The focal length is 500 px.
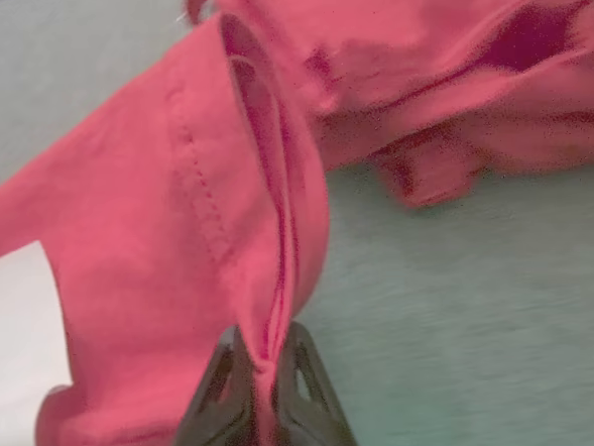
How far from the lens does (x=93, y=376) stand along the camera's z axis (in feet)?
0.421

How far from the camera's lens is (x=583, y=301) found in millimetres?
163

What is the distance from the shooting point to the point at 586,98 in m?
0.164

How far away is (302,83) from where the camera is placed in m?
0.155

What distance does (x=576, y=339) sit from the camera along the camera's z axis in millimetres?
155

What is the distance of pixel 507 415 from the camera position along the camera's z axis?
14.0 centimetres

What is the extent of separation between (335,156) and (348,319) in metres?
0.052

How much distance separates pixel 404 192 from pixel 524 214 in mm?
45

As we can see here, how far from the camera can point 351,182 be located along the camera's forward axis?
19.4 centimetres

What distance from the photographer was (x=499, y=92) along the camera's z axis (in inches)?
6.07

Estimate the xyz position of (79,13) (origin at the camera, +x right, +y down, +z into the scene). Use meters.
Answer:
(-0.124, -0.119, 0.292)

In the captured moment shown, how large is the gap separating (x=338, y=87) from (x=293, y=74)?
1.7cm

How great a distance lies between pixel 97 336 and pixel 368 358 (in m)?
0.080

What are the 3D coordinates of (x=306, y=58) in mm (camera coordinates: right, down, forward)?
(2, -48, 155)
